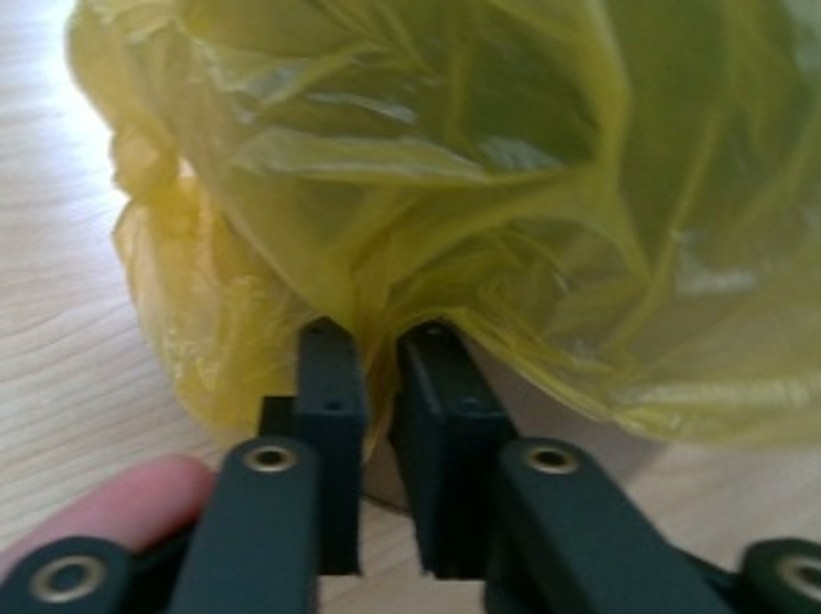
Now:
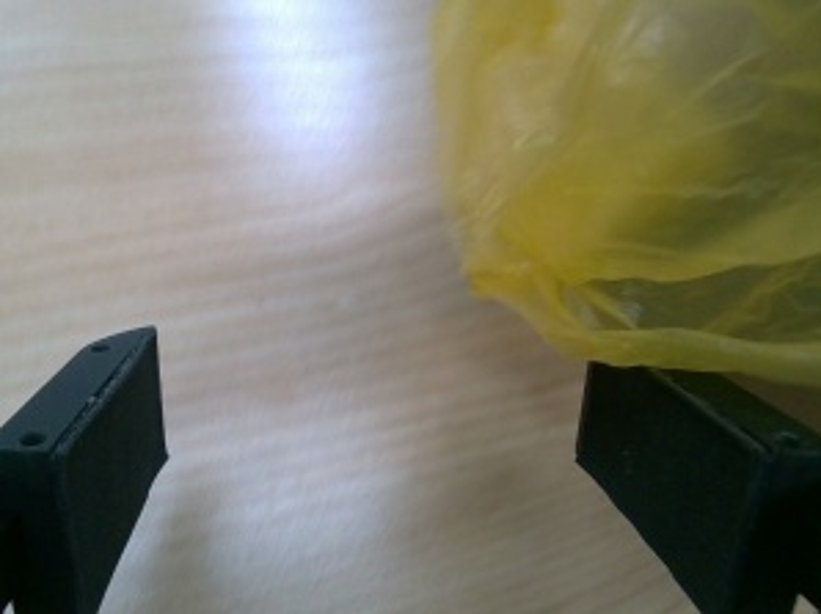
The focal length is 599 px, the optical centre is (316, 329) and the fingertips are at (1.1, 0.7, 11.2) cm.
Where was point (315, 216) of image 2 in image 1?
[28, 336]
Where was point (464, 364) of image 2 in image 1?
[142, 435]
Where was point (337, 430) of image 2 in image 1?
[30, 505]
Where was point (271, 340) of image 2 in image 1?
out of view
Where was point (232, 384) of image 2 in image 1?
out of view
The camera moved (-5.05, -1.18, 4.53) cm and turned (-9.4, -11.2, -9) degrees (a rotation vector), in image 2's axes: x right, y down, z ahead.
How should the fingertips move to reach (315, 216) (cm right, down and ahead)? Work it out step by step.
Match in image 1: (28, 336)
Lens distortion: small
Without the rotation = (28, 336) rotated by (9.4, 11.2, 9) degrees = (167, 206)
Parallax in x = 167 - 315 = -148 px
Pixels from centre = 167 - 316 = -149 px
Depth = (focal length × move right - pixels from centre × move ahead) / parallax = (599 × (-5.05) - (-149) × 4.53) / (-148) = (-3024.95 - (-674.97)) / (-148) = -2349.98 / (-148) = 15.9 cm
Right of the camera = (x - centre x) × depth / focal length = (315 - 316) × 15.9 / 599 = 0.0 cm
Down from the camera = (y - centre y) × depth / focal length = (216 - 329) × 15.9 / 599 = -3.0 cm
Offset = (right, down, depth) - fingertips = (0.0, -3.0, 15.9) - (1.1, 0.7, 11.2) = (-1.1, -3.7, 4.7) cm
Between the fingers? no
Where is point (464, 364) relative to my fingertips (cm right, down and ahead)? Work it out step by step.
Match in image 1: (142, 435)
Lens distortion: small
Without the rotation = (142, 435) rotated by (9.4, 11.2, 9) degrees = (259, 316)
Parallax in x = 259 - 464 = -205 px
Pixels from centre = 259 - 316 = -57 px
Depth = (focal length × move right - pixels from centre × move ahead) / parallax = (599 × (-5.05) - (-57) × 4.53) / (-205) = (-3024.95 - (-258.21)) / (-205) = -2766.74 / (-205) = 13.5 cm
Right of the camera = (x - centre x) × depth / focal length = (464 - 316) × 13.5 / 599 = 3.3 cm
Down from the camera = (y - centre y) × depth / focal length = (364 - 329) × 13.5 / 599 = 0.8 cm
Offset = (right, down, depth) - fingertips = (3.3, 0.8, 13.5) - (1.1, 0.7, 11.2) = (2.2, 0.1, 2.3) cm
Between the fingers? no
